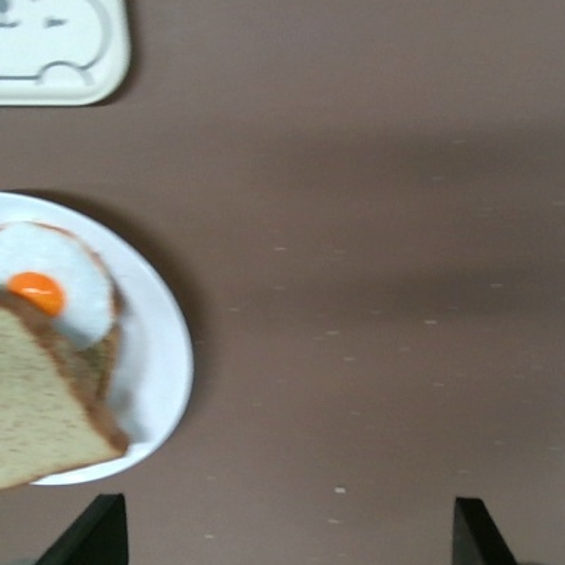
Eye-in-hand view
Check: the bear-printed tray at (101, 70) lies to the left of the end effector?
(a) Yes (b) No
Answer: a
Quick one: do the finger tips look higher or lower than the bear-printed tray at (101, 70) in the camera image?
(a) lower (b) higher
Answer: a
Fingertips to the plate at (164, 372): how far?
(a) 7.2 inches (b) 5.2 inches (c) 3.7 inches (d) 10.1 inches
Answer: d
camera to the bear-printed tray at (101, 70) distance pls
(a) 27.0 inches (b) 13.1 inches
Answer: b
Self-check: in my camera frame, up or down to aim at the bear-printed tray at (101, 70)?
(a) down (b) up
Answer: b
